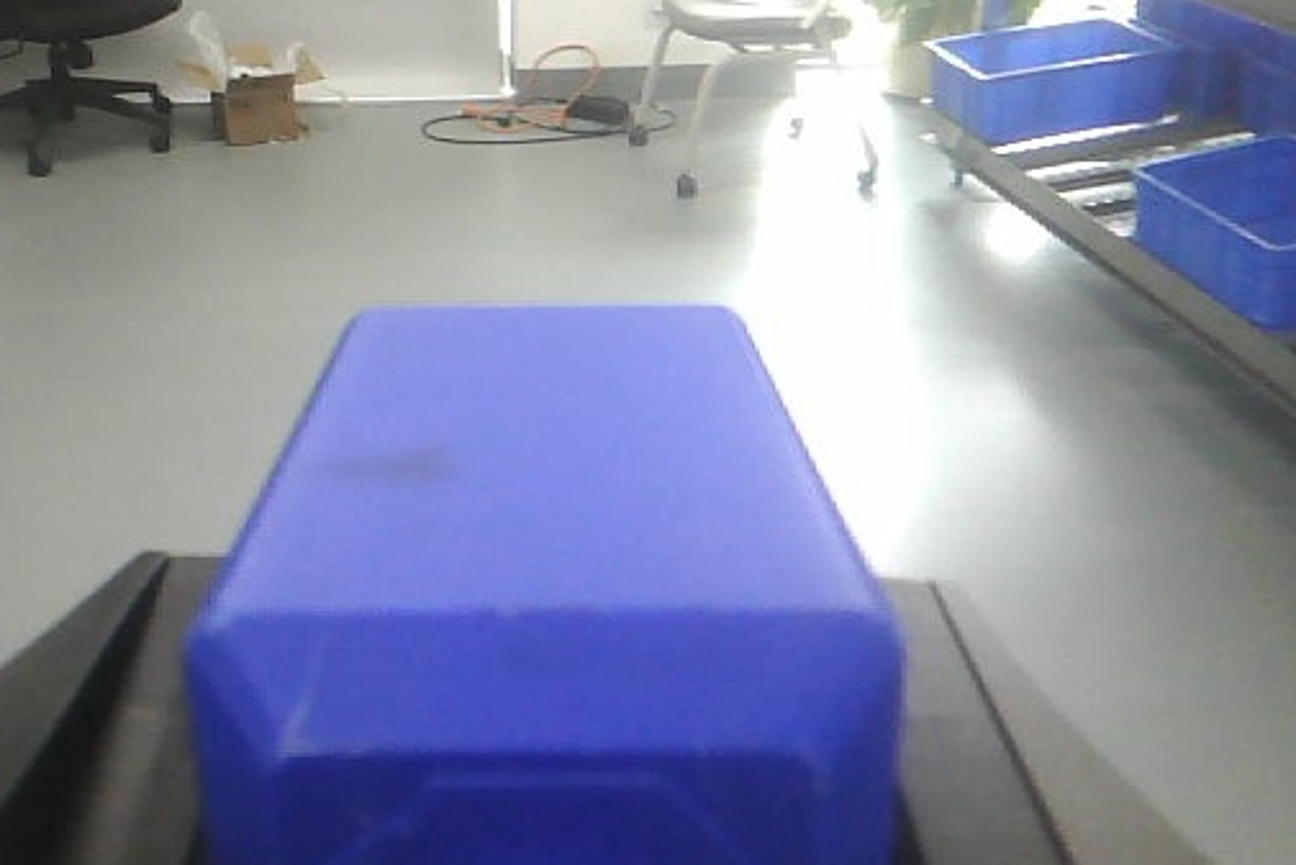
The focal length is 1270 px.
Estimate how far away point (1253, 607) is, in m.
1.705
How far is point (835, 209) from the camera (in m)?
2.993
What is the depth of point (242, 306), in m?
2.545
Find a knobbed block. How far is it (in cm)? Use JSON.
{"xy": [540, 594], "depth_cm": 7.9}
